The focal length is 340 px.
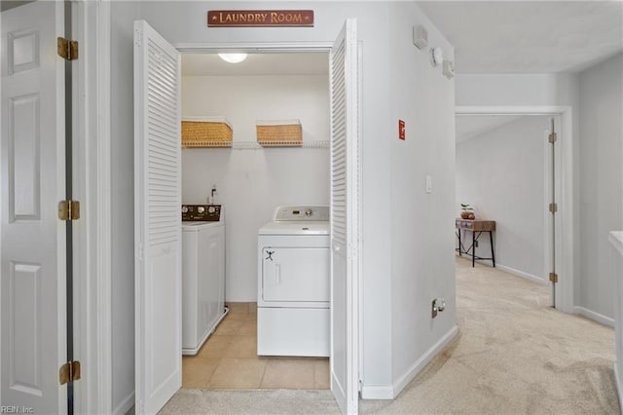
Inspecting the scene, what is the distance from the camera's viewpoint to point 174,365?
200 centimetres

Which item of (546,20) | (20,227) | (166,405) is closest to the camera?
(20,227)

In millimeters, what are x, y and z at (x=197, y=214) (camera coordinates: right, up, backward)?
(-1099, -70, -3281)

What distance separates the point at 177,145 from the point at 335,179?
0.96 metres

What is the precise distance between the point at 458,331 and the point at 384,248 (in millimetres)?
1454

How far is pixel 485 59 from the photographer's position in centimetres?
305

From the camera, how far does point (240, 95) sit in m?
3.50

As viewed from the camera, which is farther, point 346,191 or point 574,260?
point 574,260

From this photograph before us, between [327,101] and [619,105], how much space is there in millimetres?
2591

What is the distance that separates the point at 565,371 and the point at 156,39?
10.5 feet

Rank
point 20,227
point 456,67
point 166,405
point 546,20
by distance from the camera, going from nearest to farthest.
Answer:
point 20,227
point 166,405
point 546,20
point 456,67

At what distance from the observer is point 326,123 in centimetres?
343

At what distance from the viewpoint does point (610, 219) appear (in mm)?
3098

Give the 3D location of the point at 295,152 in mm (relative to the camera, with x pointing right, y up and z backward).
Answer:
(-162, 556, -3449)

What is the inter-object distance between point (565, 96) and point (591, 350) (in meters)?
2.37

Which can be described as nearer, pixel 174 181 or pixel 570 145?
pixel 174 181

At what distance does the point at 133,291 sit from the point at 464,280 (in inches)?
174

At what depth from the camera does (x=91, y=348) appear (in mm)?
1620

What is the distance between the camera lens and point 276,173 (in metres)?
3.47

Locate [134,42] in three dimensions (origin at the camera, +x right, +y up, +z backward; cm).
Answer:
(-88, 82, -171)

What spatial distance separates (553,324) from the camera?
10.2ft

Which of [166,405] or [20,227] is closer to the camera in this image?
[20,227]

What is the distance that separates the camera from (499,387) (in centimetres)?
206
